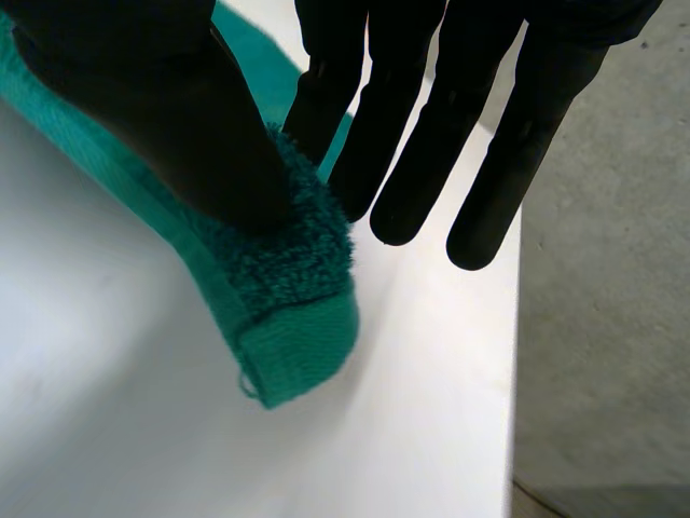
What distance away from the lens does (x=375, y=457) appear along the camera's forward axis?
23.1 cm

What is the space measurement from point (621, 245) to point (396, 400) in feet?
2.092

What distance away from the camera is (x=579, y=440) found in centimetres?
101.2

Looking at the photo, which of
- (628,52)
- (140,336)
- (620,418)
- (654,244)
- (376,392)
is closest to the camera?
(140,336)

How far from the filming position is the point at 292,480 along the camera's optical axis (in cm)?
20.0

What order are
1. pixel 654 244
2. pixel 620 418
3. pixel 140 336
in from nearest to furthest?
1. pixel 140 336
2. pixel 654 244
3. pixel 620 418

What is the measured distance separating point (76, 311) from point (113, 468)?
0.235ft

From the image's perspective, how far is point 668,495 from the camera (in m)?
1.010

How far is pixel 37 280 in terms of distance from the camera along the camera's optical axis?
7.57 inches

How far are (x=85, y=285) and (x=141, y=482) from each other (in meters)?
0.094

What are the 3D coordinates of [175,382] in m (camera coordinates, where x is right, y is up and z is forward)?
(-0.078, -0.059, 0.198)

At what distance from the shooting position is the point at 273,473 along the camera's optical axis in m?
0.197

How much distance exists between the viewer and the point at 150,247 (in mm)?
231

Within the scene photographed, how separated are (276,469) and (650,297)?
2.602 feet

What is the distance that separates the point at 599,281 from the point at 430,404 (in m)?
0.636

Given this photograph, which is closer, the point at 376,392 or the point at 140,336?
the point at 140,336

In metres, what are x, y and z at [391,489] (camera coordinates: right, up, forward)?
(0.027, -0.125, 0.226)

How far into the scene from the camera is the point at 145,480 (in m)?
0.170

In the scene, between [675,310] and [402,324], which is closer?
[402,324]

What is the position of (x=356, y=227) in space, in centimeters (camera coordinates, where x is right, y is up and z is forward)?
(1.2, 2.2, 33.3)

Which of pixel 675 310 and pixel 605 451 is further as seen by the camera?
pixel 605 451

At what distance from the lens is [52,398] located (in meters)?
0.170

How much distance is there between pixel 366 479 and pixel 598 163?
24.90 inches
